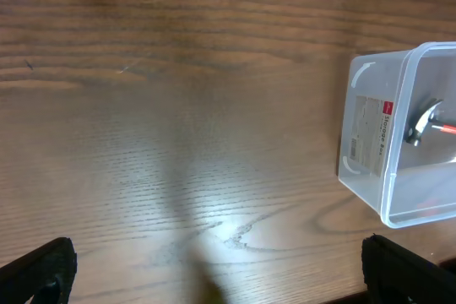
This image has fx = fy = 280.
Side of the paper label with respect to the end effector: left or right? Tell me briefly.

The answer is right.

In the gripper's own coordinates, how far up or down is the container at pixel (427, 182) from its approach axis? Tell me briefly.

Shift 15.4 cm down.

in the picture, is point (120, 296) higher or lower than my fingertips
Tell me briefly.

Point (120, 296) is lower in the picture.

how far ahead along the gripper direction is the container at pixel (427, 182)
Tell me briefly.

The container is 28.9 cm ahead.

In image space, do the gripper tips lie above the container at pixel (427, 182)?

No.

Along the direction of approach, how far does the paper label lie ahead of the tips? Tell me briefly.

Still 20.2 cm.

